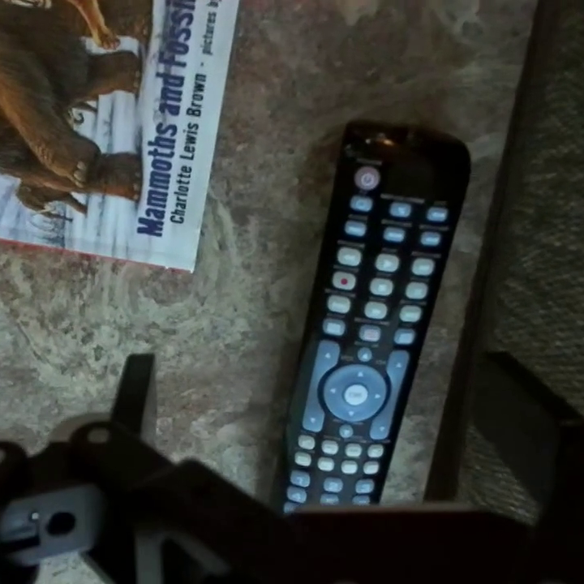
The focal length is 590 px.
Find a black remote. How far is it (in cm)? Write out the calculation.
Position in the image: (403, 165)
Endpoints: (308, 311), (425, 334)
Apparent size = √((425 − 308)² + (334 − 311)²) = 119 px
True size ≈ 4.7 cm
Distance from the camera = focal length × true size / apparent size = 590 × 4.7 / 119 = 23.3 cm
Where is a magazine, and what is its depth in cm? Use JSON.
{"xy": [25, 136], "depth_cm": 23.3}
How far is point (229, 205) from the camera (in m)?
0.244
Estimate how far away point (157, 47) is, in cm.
22.2
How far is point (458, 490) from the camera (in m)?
0.271
